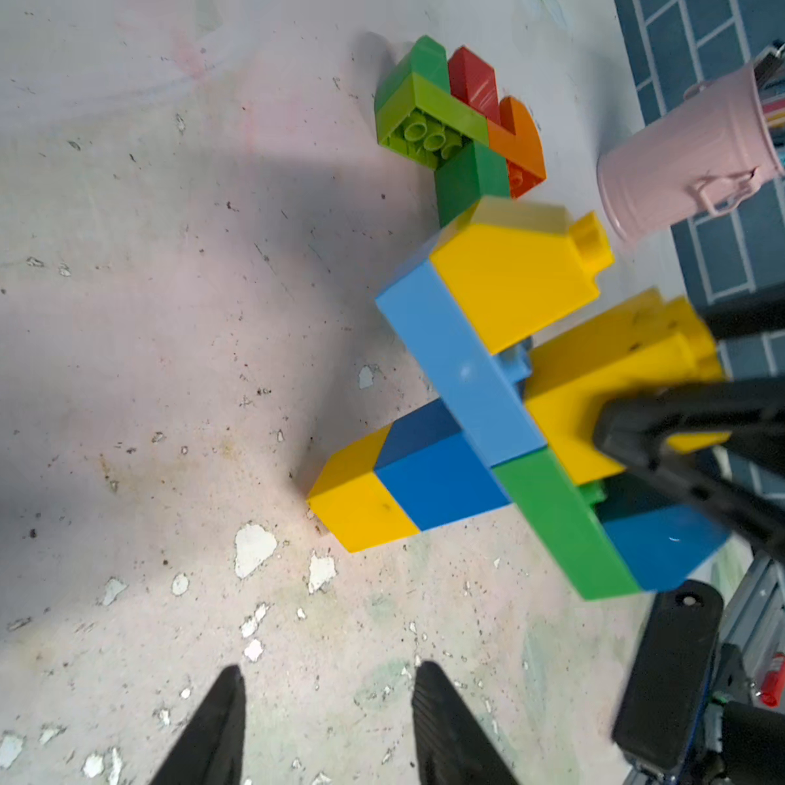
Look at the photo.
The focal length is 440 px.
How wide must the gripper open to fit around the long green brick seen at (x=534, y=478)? 0.7 inches.
